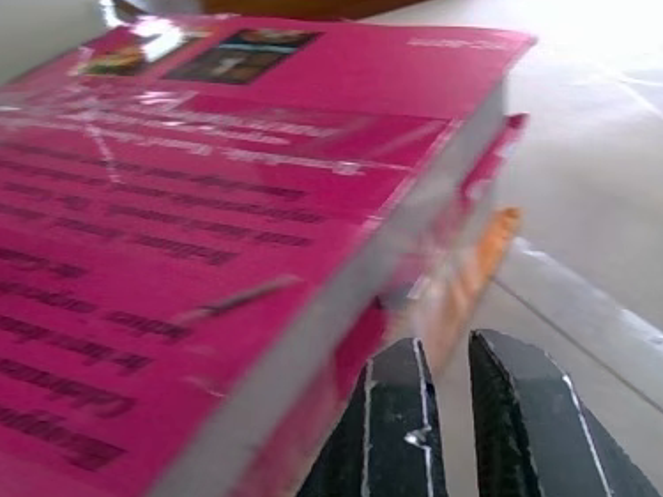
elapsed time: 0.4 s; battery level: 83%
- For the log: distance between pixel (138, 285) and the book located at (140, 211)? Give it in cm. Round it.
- 2 centimetres
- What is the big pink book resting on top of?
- It is resting on top of other items in a stack, including something else with a pink cover.
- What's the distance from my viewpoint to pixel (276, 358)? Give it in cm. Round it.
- 10 centimetres
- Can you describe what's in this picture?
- A slightly blurry close-up shows a thick pink book with printed text on its cover, stacked on other items on a pale tiled surface, with dark gripper fingers at the bottom edge.
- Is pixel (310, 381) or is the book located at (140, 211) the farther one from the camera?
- the book located at (140, 211)
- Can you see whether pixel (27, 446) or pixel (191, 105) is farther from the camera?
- pixel (191, 105)
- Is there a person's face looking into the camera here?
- No, there isn't.
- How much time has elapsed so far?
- The elapsed time is 0.4 s.
